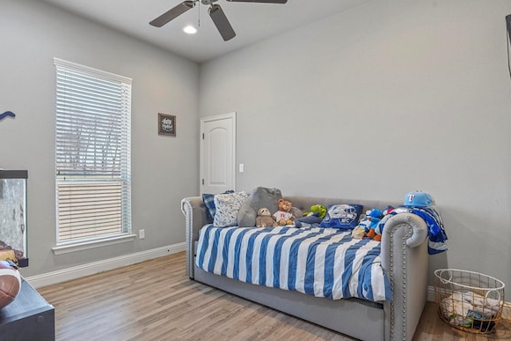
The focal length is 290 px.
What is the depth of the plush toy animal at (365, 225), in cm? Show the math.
Edges: (372, 208), (362, 238)
True size ~ 27.7 cm
Size in pixels = sqrt((372 - 362)**2 + (238 - 208)**2) = 32 px
Depth = focal length * true size / size in pixels = 290 * 27.7 / 32 = 251.0 cm
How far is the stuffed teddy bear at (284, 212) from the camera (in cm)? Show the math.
Edges: (283, 199), (283, 225)
True size ~ 28.1 cm
Size in pixels = 225 - 199 = 26 px
Depth = focal length * true size / size in pixels = 290 * 28.1 / 26 = 313.4 cm
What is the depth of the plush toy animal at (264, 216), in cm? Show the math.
Edges: (264, 207), (264, 227)
True size ~ 20.8 cm
Size in pixels = 227 - 207 = 20 px
Depth = focal length * true size / size in pixels = 290 * 20.8 / 20 = 301.6 cm
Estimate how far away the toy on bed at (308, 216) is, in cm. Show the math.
Edges: (298, 227), (324, 205)
True size ~ 35.9 cm
Size in pixels = sqrt((324 - 298)**2 + (227 - 205)**2) = 34 px
Depth = focal length * true size / size in pixels = 290 * 35.9 / 34 = 306.2 cm
